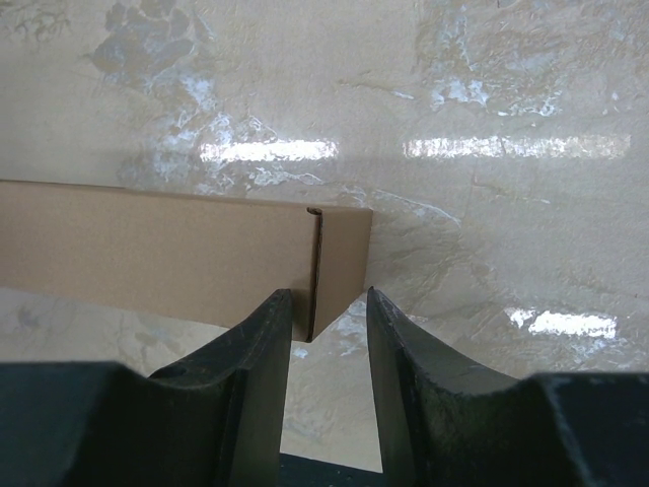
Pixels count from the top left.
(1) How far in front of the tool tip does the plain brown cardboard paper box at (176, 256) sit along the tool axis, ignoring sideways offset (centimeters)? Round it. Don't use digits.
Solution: Two centimetres.
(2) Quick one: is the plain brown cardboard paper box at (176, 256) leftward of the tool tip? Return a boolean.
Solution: True
